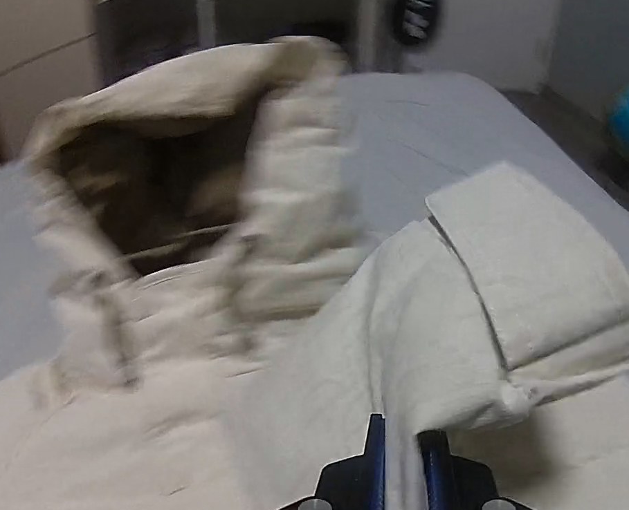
the coat seen at <95, 458> vs the spot at <499, 364> farther: The coat seen at <95, 458>.
the spot at <482, 88> vs the spot at <324, 83> farther: The spot at <482, 88>.
the spot at <412, 52> vs the spot at <204, 229> farther: The spot at <412, 52>.
the spot at <248, 269> vs the spot at <505, 393> farther: The spot at <248, 269>.
3D distance between the spot at <505, 393> and the coat seen at <95, 458>: 25.7 cm.
